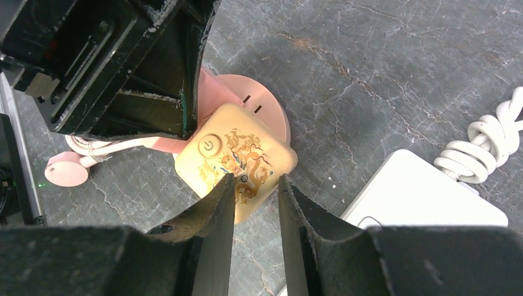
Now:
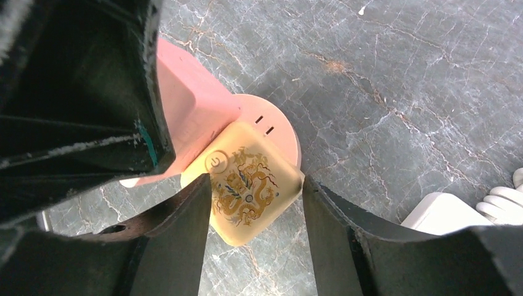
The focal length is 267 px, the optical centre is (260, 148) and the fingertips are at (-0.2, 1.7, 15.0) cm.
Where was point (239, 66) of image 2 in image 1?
[213, 50]
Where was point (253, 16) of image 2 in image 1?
[225, 3]
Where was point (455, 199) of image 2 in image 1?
[413, 156]
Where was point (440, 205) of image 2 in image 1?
[396, 160]
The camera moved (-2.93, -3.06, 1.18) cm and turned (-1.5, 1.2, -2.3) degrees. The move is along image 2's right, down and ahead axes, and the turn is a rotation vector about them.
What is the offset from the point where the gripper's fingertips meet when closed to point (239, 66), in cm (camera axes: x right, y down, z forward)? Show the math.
In image 1: (213, 50)
Lens distortion: small
Corrected for the turn = (213, 50) rotated by (1.5, -1.2, 2.3) degrees = (211, 40)
Disparity in x = 211 − 239 = -28 px
Pixels from centre = 211 − 260 = -49 px
Depth = (focal length × move right − pixels from centre × move ahead) / disparity = (267 × (-2.93) − (-49) × 1.18) / (-28) = (-782.31 − (-57.82)) / (-28) = -724.49 / (-28) = 25.9 cm
Right of the camera = (x − centre x) × depth / focal length = (239 − 260) × 25.9 / 267 = -2.0 cm
Down from the camera = (y − centre y) × depth / focal length = (66 − 148) × 25.9 / 267 = -8.0 cm
Offset = (right, down, depth) − fingertips = (-2.0, -8.0, 25.9) − (-0.2, 1.7, 15.0) = (-1.8, -9.7, 10.9) cm
Between the fingers? no
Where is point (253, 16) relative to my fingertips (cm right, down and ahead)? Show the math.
In image 1: (225, 3)
Lens distortion: small
Corrected for the turn = (225, 3) rotated by (1.5, -1.2, 2.3) degrees = (225, -8)
Disparity in x = 225 − 253 = -28 px
Pixels from centre = 225 − 260 = -35 px
Depth = (focal length × move right − pixels from centre × move ahead) / disparity = (267 × (-2.93) − (-35) × 1.18) / (-28) = (-782.31 − (-41.3)) / (-28) = -741.01 / (-28) = 26.5 cm
Right of the camera = (x − centre x) × depth / focal length = (253 − 260) × 26.5 / 267 = -0.7 cm
Down from the camera = (y − centre y) × depth / focal length = (16 − 148) × 26.5 / 267 = -13.1 cm
Offset = (right, down, depth) − fingertips = (-0.7, -13.1, 26.5) − (-0.2, 1.7, 15.0) = (-0.5, -14.8, 11.5) cm
Between the fingers? no
